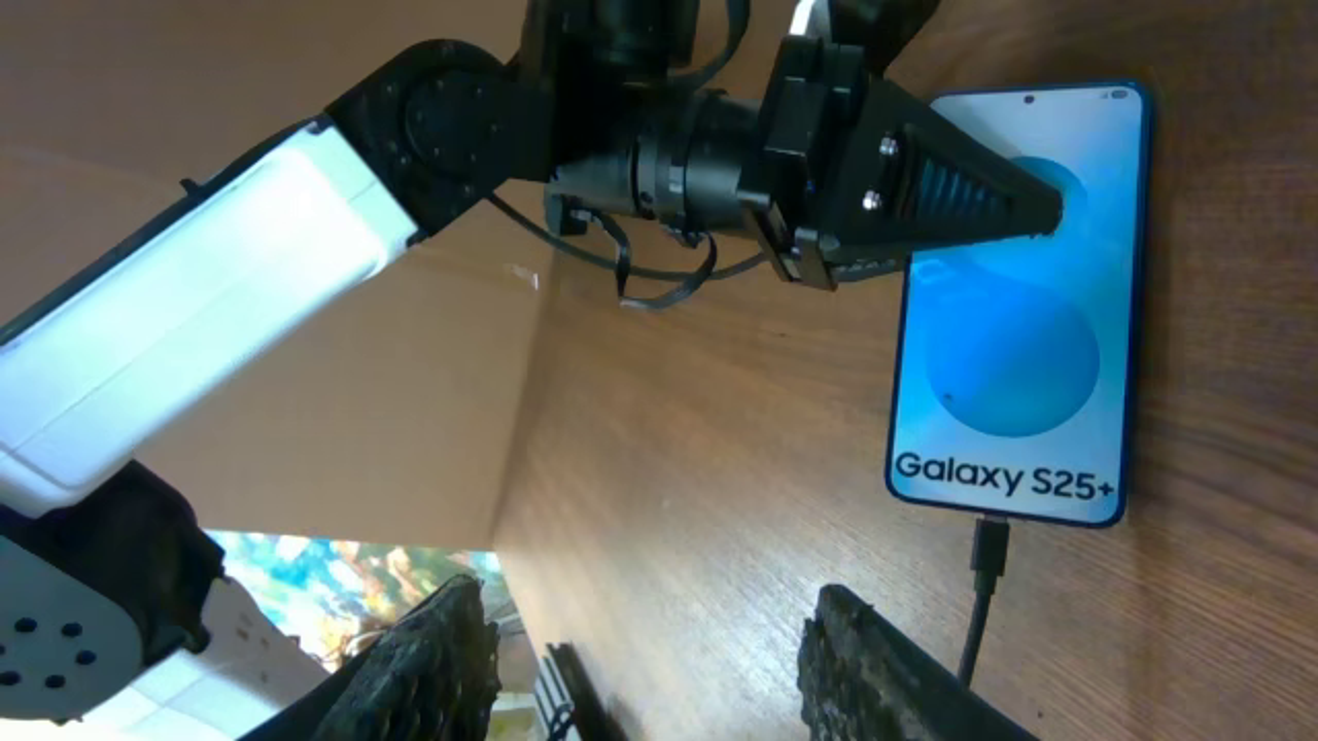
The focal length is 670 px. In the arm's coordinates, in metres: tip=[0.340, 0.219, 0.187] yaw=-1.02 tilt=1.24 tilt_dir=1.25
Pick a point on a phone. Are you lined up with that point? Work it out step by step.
Phone: pixel (1010, 431)
Going straight down, the gripper lands at: (1299, 628)
Error right in the image ≈ -0.059 m
Error up in the image ≈ 0.068 m
Image right, in the arm's axes = (cos(yaw), sin(yaw)) = (cos(-1.02), sin(-1.02)) = (0.523, -0.852)
Image up, in the arm's axes = (-sin(yaw), cos(yaw)) = (0.852, 0.523)
Move = error right × image right + error up × image up = -0.059 × (0.523, -0.852) + 0.068 × (0.852, 0.523) = (0.027, 0.086) m
Target = tip + move = (0.340, 0.219) + (0.027, 0.086) = (0.367, 0.305) m
Distance to move = √(0.027² + 0.086²) = 0.090 m
Lined up (within 0.02 m)? 0.090 ≥ 0.02, so no
